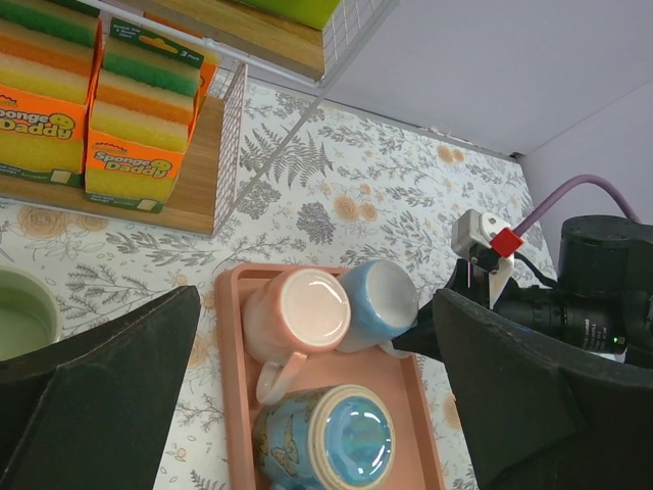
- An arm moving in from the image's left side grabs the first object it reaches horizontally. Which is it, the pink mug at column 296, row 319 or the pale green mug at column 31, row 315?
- the pale green mug
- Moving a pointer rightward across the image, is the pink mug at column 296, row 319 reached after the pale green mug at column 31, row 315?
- yes
